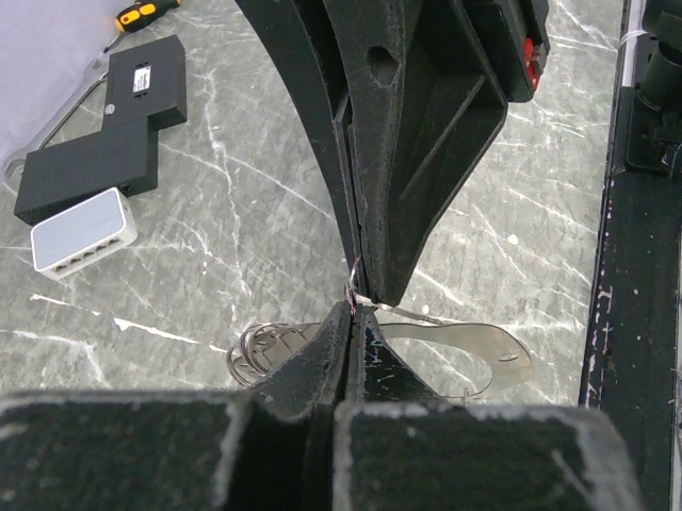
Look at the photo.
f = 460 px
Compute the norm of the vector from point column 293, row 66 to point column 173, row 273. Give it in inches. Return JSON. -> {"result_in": 15.7}
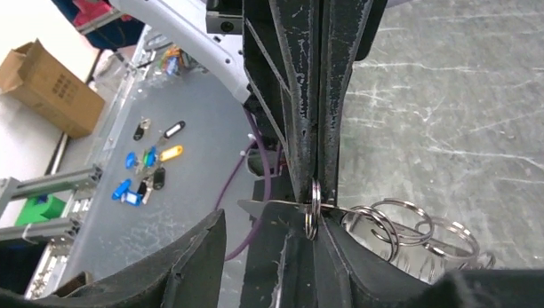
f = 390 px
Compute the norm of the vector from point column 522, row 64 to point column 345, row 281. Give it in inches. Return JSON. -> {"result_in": 20.5}
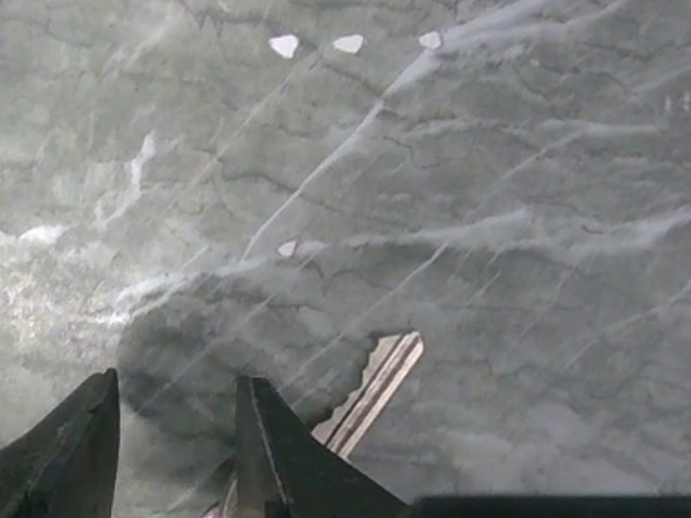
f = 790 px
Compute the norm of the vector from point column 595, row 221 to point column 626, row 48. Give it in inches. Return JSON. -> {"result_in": 1.1}
